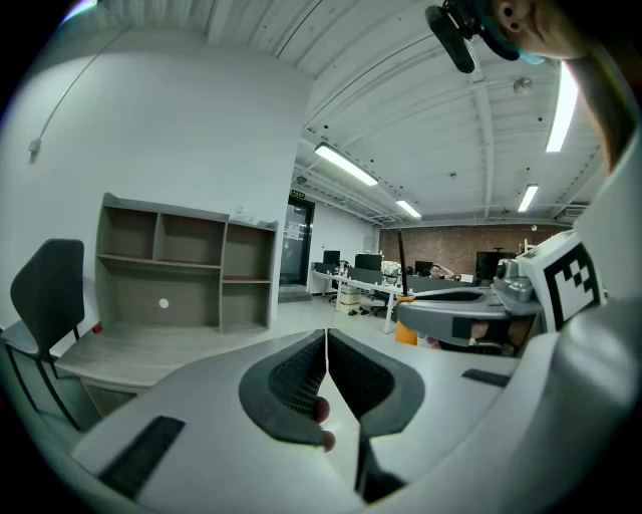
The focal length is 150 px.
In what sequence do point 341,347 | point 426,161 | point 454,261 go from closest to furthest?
point 341,347 → point 426,161 → point 454,261

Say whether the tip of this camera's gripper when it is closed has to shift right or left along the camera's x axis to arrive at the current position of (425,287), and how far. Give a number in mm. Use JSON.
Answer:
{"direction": "right", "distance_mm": 1433}

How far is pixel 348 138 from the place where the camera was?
1854 millimetres

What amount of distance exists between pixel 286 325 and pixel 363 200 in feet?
10.945

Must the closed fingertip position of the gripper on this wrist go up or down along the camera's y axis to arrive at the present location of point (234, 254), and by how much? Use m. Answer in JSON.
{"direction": "up", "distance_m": 0.061}

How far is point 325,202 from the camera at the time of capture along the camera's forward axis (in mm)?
3908

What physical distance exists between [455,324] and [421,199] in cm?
431.2

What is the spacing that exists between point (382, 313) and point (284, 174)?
11.132 feet

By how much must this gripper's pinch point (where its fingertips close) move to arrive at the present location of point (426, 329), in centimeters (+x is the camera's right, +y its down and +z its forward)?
(8.7, 1.4, 0.4)

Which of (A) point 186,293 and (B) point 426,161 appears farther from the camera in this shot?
(B) point 426,161

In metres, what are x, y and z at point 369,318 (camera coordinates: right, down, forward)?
(0.951, 1.274, 2.869)

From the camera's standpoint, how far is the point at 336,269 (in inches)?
132.91

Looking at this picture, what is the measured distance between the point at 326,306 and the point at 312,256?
4.578 feet

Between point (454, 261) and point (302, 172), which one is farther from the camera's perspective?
point (454, 261)

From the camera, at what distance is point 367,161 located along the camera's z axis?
7.733ft

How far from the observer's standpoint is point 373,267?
8.694 ft

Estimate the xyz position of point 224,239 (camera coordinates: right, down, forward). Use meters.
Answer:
(-0.454, -0.076, 0.629)

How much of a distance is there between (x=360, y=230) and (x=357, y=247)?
2.010 ft

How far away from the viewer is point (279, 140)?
0.858 metres

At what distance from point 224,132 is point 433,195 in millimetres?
4036

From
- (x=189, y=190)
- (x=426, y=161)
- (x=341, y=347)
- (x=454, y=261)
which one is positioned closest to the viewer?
(x=341, y=347)

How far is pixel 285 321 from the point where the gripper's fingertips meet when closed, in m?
2.616

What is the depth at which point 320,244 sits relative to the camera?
4.227 metres

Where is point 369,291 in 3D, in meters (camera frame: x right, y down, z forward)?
(1.639, 1.249, 5.084)

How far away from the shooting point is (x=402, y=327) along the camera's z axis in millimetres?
144

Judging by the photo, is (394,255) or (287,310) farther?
(394,255)

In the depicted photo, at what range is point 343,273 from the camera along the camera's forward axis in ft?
11.027
